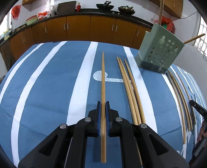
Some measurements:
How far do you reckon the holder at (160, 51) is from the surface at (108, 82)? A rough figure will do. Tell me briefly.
~7 inches
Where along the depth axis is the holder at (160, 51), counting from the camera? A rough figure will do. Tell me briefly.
Estimated at 7 inches.
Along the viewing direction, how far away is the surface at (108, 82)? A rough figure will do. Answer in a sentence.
The surface at (108, 82) sits about 7 inches away.
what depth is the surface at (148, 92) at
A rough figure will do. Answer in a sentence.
It's about 7 inches away.
